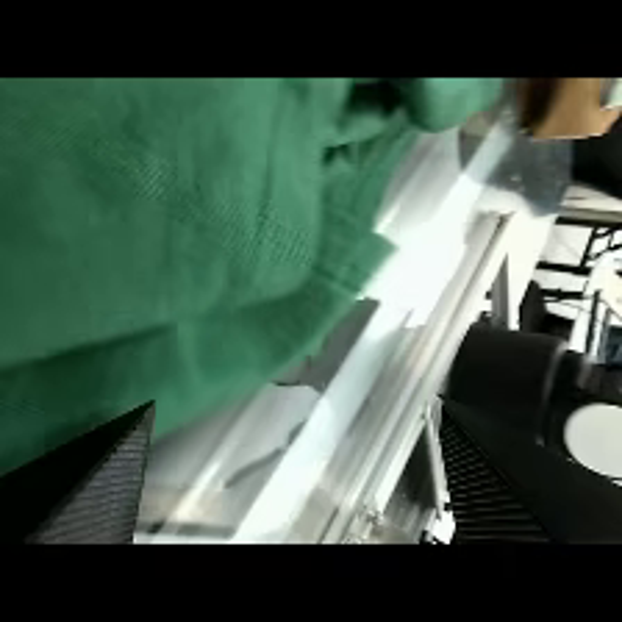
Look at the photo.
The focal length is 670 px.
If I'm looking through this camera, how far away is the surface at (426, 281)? about 19.3 inches
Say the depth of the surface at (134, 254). about 9.3 inches
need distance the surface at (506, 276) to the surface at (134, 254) about 19.8 inches
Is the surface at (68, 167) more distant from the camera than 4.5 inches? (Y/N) Y
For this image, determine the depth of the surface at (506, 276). about 26.0 inches
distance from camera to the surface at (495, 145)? about 22.7 inches
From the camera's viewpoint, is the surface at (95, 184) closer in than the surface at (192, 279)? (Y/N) Y
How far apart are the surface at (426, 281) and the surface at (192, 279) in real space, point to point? about 10.5 inches
